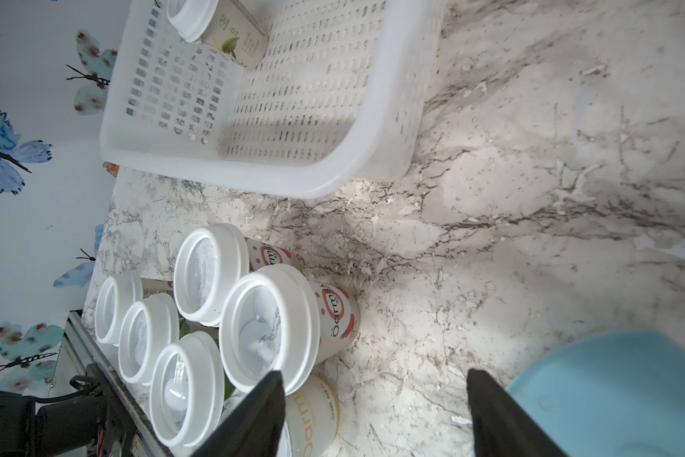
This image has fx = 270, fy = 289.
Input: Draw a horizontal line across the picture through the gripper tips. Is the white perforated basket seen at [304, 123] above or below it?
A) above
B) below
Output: A) above
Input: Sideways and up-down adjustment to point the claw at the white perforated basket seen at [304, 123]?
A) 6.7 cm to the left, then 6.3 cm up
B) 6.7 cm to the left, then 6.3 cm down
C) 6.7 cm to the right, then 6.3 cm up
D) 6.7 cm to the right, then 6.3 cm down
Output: A) 6.7 cm to the left, then 6.3 cm up
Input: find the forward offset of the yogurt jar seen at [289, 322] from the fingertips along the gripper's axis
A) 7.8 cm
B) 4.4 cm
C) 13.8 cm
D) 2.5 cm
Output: B) 4.4 cm
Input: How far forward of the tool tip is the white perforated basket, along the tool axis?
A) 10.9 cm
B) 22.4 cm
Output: B) 22.4 cm
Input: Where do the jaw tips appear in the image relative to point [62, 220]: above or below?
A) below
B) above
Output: A) below
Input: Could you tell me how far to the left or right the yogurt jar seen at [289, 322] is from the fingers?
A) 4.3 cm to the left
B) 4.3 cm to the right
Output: A) 4.3 cm to the left
